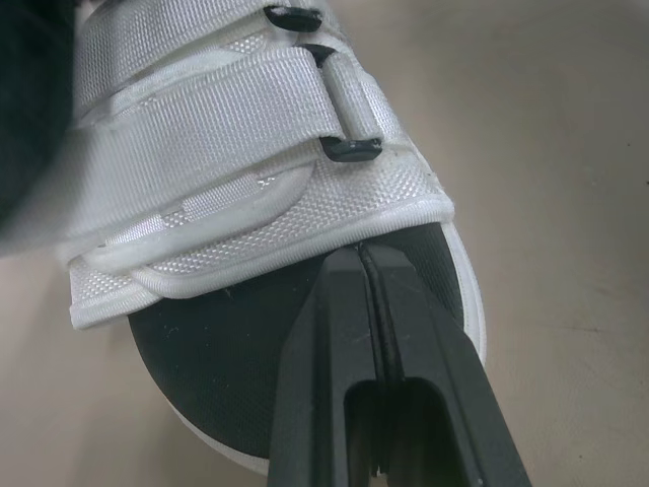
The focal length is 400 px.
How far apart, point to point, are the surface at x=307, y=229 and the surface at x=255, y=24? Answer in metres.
0.052 metres
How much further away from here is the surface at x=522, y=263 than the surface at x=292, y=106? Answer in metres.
0.026 metres
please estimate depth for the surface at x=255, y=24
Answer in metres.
0.098 metres
